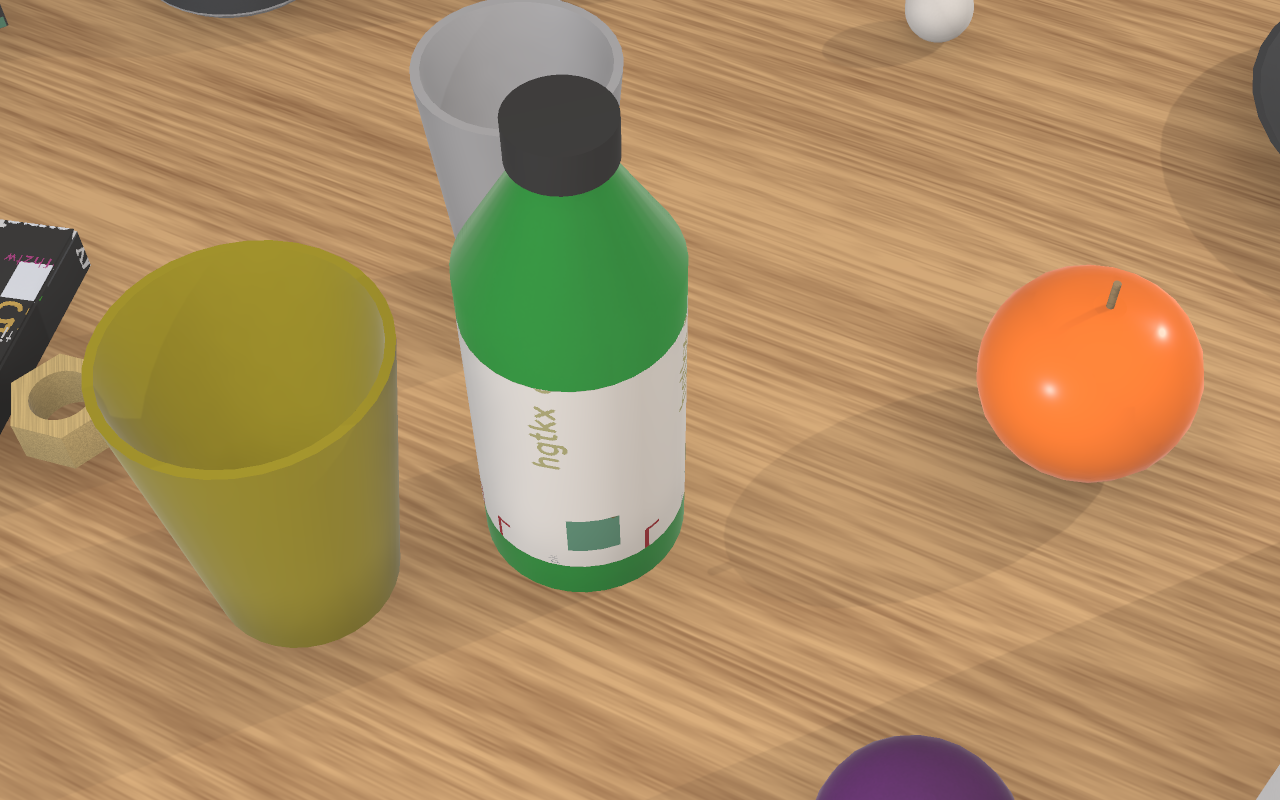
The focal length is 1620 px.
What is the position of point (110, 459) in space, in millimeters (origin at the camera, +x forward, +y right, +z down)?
(542, -177, 20)

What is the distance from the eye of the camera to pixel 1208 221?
60.4 centimetres

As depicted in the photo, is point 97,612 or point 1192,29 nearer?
point 97,612

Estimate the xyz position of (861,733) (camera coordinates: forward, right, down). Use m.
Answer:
(0.477, 0.065, 0.098)

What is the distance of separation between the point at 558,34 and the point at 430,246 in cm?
11.0

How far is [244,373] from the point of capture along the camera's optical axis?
0.486m

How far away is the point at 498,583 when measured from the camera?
510 mm

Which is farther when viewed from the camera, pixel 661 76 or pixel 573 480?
pixel 661 76

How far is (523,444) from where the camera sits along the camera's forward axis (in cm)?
45.2

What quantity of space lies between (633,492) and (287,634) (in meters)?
0.114

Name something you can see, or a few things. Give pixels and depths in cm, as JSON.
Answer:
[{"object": "bottle", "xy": [574, 345], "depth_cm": 41.5}]

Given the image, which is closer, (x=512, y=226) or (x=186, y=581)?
(x=512, y=226)

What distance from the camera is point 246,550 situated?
0.439 metres

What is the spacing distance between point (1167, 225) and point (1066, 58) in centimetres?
9.8

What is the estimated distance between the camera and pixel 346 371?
48.1 centimetres

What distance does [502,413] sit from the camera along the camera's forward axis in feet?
1.463

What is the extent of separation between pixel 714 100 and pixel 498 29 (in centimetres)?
14.4

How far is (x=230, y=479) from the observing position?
0.406m
